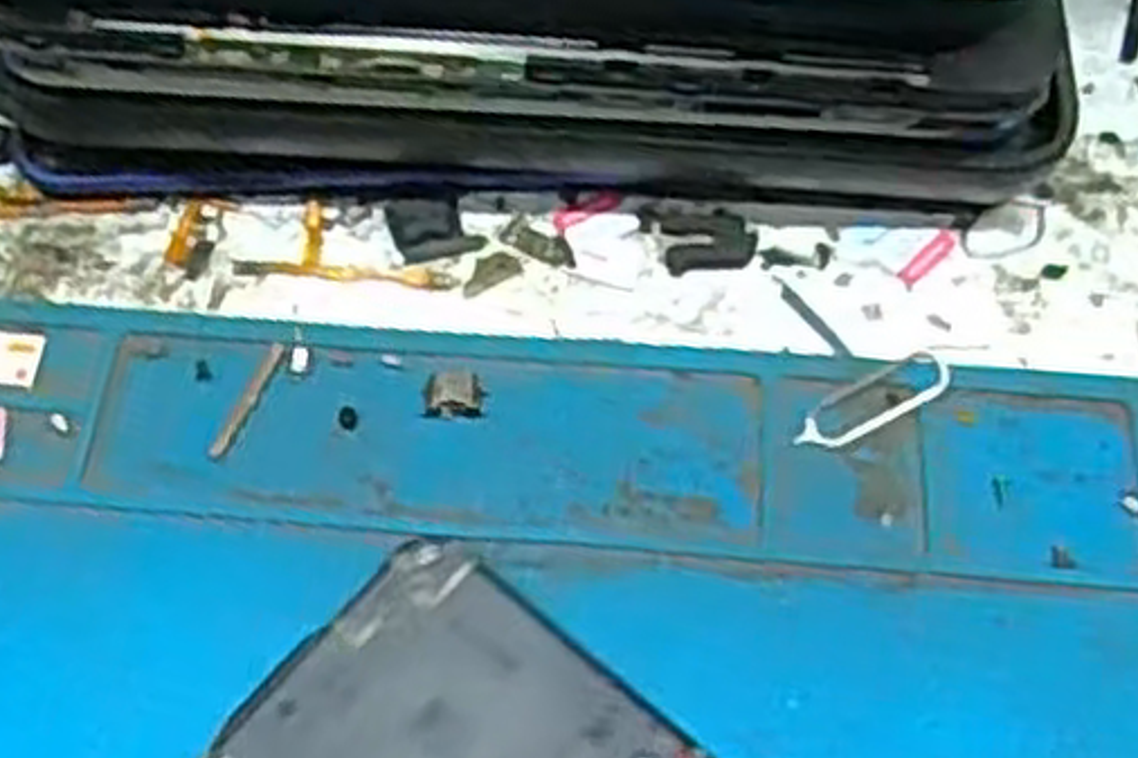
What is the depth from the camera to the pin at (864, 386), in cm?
22.8
